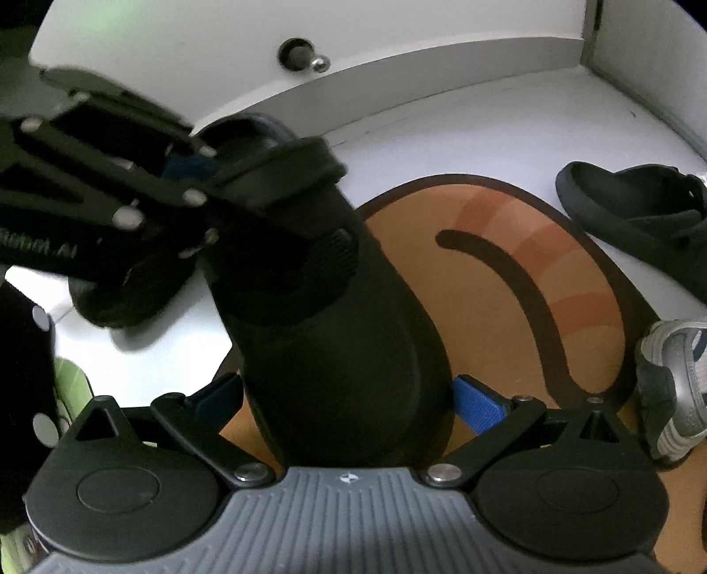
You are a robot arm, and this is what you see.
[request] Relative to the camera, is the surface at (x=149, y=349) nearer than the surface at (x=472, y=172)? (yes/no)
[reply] yes
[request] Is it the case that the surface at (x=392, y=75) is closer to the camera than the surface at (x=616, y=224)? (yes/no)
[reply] no
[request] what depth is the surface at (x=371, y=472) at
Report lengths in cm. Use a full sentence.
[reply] The distance between the lens and the surface at (x=371, y=472) is 5.7 centimeters.
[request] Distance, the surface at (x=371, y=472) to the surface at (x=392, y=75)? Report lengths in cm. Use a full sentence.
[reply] As the crow flies, the surface at (x=371, y=472) to the surface at (x=392, y=75) is 43.9 centimeters.
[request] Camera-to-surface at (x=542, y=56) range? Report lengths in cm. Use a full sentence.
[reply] The estimated depth of the surface at (x=542, y=56) from the camera is 40.6 centimeters.
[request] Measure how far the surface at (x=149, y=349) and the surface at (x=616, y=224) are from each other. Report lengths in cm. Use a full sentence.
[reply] The distance from the surface at (x=149, y=349) to the surface at (x=616, y=224) is 45.1 centimeters.
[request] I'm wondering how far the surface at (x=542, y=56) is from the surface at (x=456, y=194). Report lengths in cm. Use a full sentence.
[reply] The vector from the surface at (x=456, y=194) to the surface at (x=542, y=56) has a length of 45.3 centimeters.
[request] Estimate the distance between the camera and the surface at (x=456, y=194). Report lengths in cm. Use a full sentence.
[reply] From the viewpoint of this photo, the surface at (x=456, y=194) is 29.8 centimeters away.
